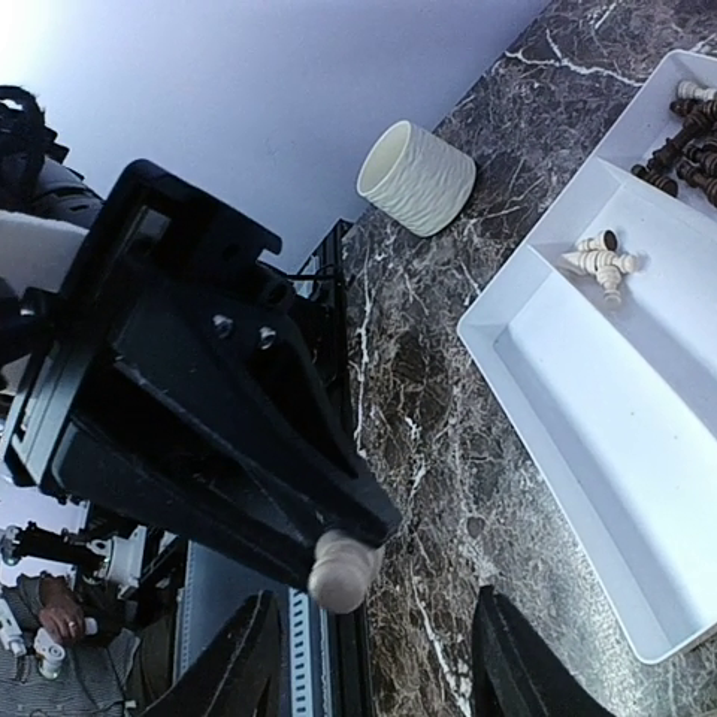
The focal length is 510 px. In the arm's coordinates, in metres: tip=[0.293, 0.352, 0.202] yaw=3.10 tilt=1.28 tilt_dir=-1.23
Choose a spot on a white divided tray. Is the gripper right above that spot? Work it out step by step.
White divided tray: at (662, 410)
Going straight down, the gripper lands at: (376, 619)
Error right in the picture ≈ 0.012 m
Error up in the picture ≈ 0.112 m
Picture right, in the arm's axes = (cos(yaw), sin(yaw)) = (cos(3.10), sin(3.10)) = (-0.999, 0.042)
Picture up, in the arm's axes = (-sin(yaw), cos(yaw)) = (-0.042, -0.999)
Move = error right * picture right + error up * picture up = 0.012 * (-0.999, 0.042) + 0.112 * (-0.042, -0.999) = (-0.017, -0.111) m
Goal = tip + move = (0.293, 0.352) + (-0.017, -0.111) = (0.276, 0.241) m
Length of the move = sqrt((-0.017)^2 + (-0.111)^2) = 0.112 m
Lined up (within 0.02 m)? 0.112 >= 0.02, so no
